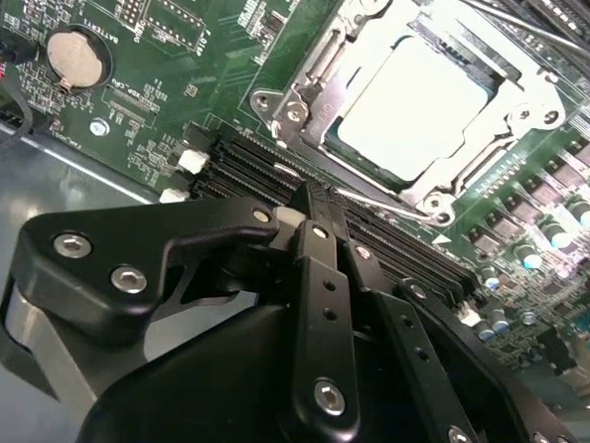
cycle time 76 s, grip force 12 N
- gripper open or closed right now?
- The gripper looks closed, with its fingertips together.
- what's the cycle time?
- The cycle time is 76 s.
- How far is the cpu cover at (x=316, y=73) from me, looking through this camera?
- 5.5 inches.
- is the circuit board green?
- Yes, it's green.
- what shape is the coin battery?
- It's round, like a flat disc.
